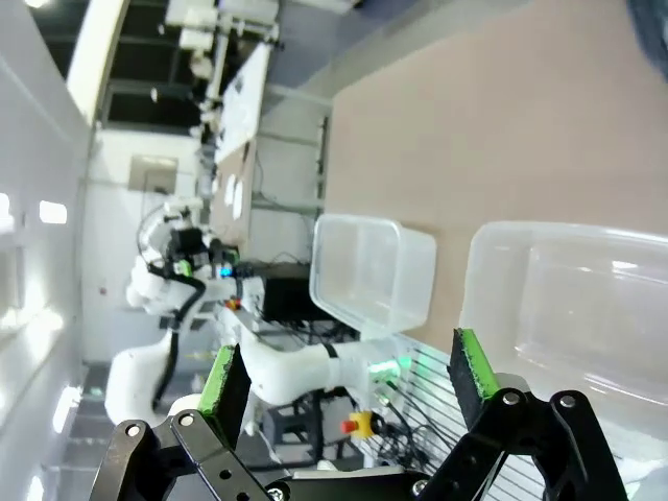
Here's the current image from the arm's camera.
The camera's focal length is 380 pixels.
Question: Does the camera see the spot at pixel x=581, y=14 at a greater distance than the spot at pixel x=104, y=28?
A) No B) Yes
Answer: A

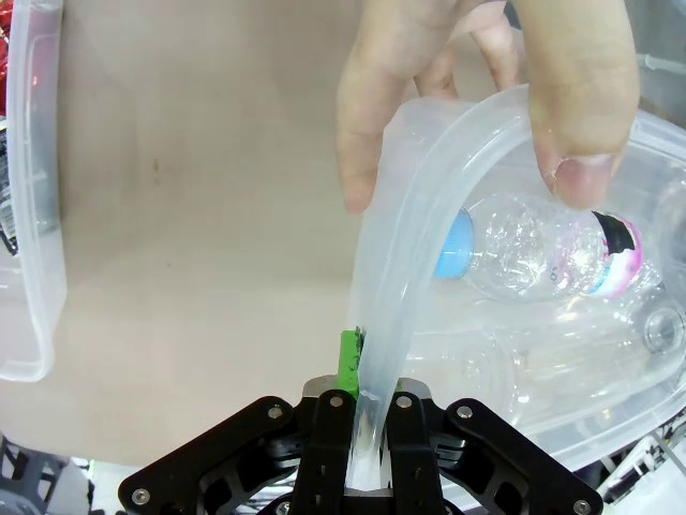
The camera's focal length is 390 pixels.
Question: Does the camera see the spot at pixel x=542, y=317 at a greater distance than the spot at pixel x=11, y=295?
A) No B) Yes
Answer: A

